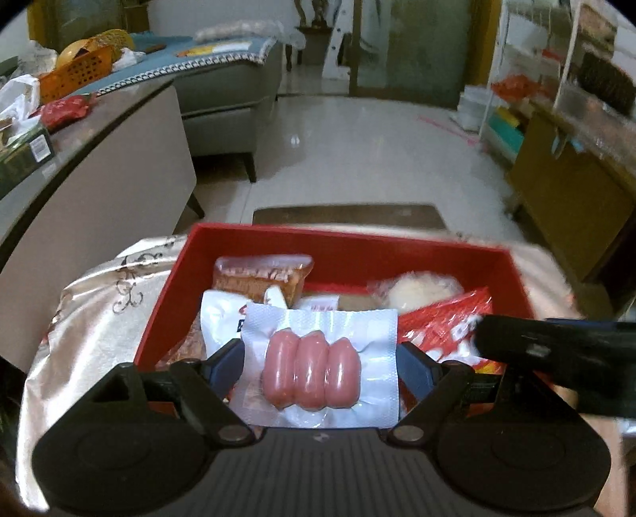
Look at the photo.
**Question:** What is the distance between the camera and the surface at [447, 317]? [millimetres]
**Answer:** Close to 182 millimetres.

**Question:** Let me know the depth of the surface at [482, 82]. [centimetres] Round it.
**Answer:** Approximately 116 centimetres.

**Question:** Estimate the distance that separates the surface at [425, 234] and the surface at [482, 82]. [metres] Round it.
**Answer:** My estimate is 1.49 metres.

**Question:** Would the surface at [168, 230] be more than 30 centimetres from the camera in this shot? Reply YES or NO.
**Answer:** YES

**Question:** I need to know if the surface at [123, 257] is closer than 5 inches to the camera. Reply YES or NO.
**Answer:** NO

